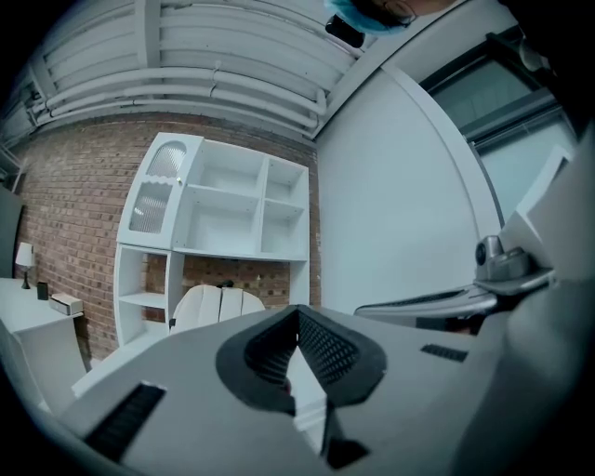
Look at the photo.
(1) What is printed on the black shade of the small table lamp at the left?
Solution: The lamp's shade is not black; it is a pale, whitish colour.
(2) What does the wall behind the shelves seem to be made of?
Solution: Bricks
(3) What distance is there between the surface at (198,299) and the spot at pixel (218,306)? [inches] Leave out the unit.
Solution: 3.1
(4) Please report the distance between the lens and the spot at pixel (218,306). [inches] Leave out the unit.
Solution: 16.5
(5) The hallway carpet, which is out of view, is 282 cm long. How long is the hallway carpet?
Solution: The hallway carpet is 282 cm long.
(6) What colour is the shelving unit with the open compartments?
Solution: The shelving unit is white.
(7) From the surface at (178,300), how far is the surface at (417,220)? [inches] Leave out the unit.
Solution: 50.8
(8) What is the distance between the camera and the surface at (178,300)? [inches] Leave out the unit.
Solution: 22.8
